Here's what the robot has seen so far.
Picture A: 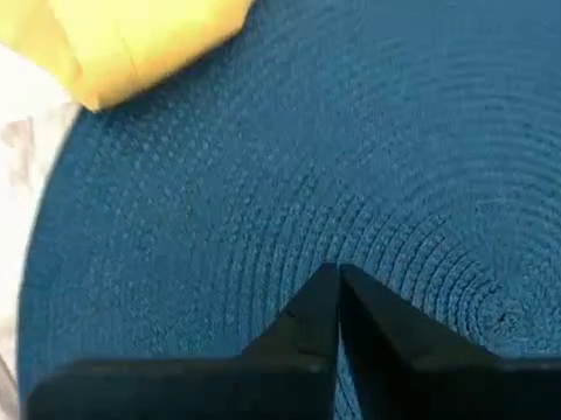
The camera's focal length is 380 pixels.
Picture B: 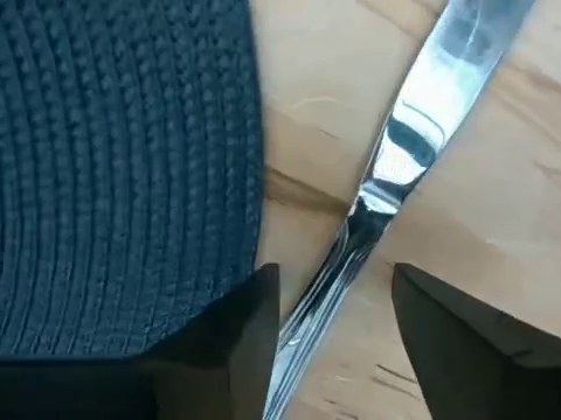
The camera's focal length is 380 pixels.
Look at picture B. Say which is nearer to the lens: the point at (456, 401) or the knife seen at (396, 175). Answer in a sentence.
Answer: For the point at (456, 401) versus the knife seen at (396, 175), closer to the camera is the point at (456, 401).
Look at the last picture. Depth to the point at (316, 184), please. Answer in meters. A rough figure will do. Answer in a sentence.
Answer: The camera is separated from the point at (316, 184) by 0.10 meters.
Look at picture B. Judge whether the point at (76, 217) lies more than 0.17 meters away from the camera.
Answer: Nope
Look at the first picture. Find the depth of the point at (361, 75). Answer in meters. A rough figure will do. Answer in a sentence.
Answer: Along the camera's viewing axis, the point at (361, 75) is 0.15 meters out.
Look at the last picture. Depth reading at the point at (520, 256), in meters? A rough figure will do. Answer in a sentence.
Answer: Along the camera's viewing axis, the point at (520, 256) is 0.11 meters out.
